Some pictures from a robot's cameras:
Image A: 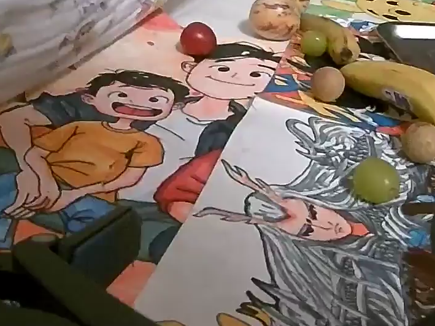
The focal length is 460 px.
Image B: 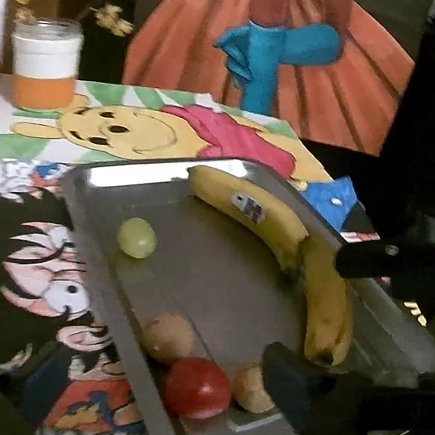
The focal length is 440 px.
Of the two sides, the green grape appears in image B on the left.
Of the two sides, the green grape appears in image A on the right.
